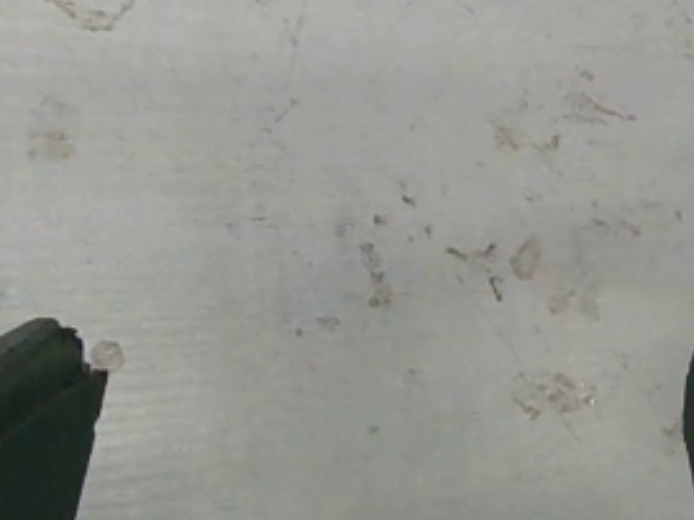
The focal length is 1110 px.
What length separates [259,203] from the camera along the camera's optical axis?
9.77 inches

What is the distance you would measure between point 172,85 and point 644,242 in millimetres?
122

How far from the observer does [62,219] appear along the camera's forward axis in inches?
9.24

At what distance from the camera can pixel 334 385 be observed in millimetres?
243

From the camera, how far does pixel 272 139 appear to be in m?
0.253

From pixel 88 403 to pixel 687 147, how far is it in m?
0.191

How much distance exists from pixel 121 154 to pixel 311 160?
0.042 m

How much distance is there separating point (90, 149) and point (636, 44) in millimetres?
146

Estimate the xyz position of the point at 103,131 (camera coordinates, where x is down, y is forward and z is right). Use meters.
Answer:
(-0.028, 0.242, -0.052)

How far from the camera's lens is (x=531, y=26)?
0.282 meters

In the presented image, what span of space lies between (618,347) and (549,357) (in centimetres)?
1.9

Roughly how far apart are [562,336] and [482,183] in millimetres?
41

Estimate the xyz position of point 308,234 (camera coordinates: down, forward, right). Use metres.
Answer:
(-0.006, 0.250, -0.008)

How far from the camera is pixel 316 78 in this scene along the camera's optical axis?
0.260 meters

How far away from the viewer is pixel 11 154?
9.25 inches

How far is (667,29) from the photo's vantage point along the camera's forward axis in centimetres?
29.5

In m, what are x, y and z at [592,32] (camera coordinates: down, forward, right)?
(-0.060, 0.288, 0.065)

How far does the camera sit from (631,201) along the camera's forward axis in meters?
0.278
